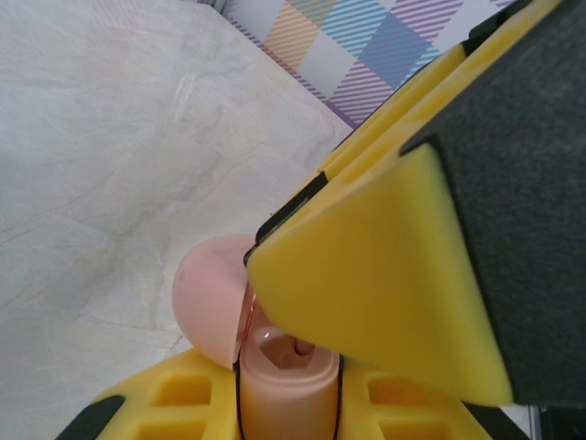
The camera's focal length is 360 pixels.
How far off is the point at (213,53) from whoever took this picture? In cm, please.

52.1 cm

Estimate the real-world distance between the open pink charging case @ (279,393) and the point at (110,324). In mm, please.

175 mm

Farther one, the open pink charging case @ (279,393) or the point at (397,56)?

the point at (397,56)

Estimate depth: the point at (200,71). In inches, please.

18.2 in

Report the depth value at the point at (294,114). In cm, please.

52.7 cm

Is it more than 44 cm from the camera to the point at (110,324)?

no

